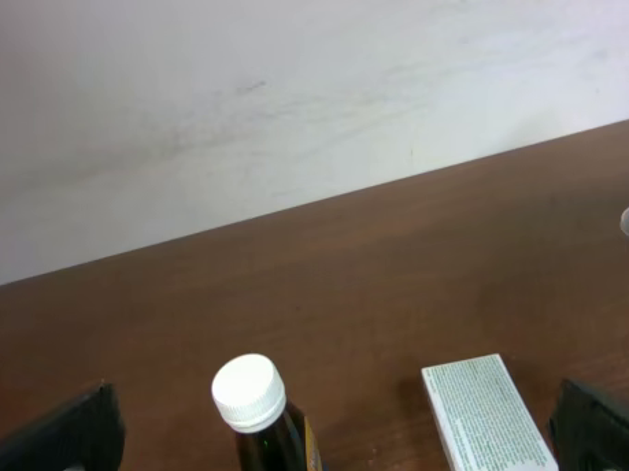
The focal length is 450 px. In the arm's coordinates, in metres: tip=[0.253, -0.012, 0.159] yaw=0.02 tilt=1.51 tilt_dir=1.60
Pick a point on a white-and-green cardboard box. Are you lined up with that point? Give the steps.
White-and-green cardboard box: at (496, 451)
Going straight down, the gripper lands: below the picture
Gap right in the picture: about 0.051 m
Gap up in the picture: about 0.084 m
Picture right, in the arm's axes = (cos(yaw), sin(yaw)) = (cos(0.02), sin(0.02)) = (1.000, 0.020)
Picture up, in the arm's axes = (-sin(yaw), cos(yaw)) = (-0.020, 1.000)
Move = gap right * picture right + gap up * picture up = 0.051 * (1.000, 0.020) + 0.084 * (-0.020, 1.000) = (0.049, 0.085) m
Goal = tip + move = (0.253, -0.012) + (0.049, 0.085) = (0.302, 0.073) m
Distance to move = sqrt(0.049^2 + 0.085^2) = 0.098 m
Lined up (within 0.02 m)? 0.098 >= 0.02, so no
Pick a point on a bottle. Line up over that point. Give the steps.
Bottle: at (280, 459)
Going straight down, the gripper lands: below the picture
Gap right in the picture: about -0.045 m
Gap up in the picture: about 0.052 m
Picture right, in the arm's axes = (cos(yaw), sin(yaw)) = (cos(0.02), sin(0.02)) = (1.000, 0.020)
Picture up, in the arm's axes = (-sin(yaw), cos(yaw)) = (-0.020, 1.000)
Move = gap right * picture right + gap up * picture up = -0.045 * (1.000, 0.020) + 0.052 * (-0.020, 1.000) = (-0.046, 0.051) m
Goal = tip + move = (0.253, -0.012) + (-0.046, 0.051) = (0.207, 0.039) m
Distance to move = sqrt((-0.046)^2 + 0.051^2) = 0.069 m
Already lined up (within 0.02 m)? 0.069 >= 0.02, so no
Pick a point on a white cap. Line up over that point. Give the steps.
White cap: at (247, 384)
Going straight down, the gripper lands: below the picture
Gap right in the picture: about -0.047 m
Gap up in the picture: about 0.059 m
Picture right, in the arm's axes = (cos(yaw), sin(yaw)) = (cos(0.02), sin(0.02)) = (1.000, 0.020)
Picture up, in the arm's axes = (-sin(yaw), cos(yaw)) = (-0.020, 1.000)
Move = gap right * picture right + gap up * picture up = -0.047 * (1.000, 0.020) + 0.059 * (-0.020, 1.000) = (-0.048, 0.058) m
Goal = tip + move = (0.253, -0.012) + (-0.048, 0.058) = (0.205, 0.046) m
Distance to move = sqrt((-0.048)^2 + 0.058^2) = 0.075 m
Already lined up (within 0.02 m)? 0.075 >= 0.02, so no
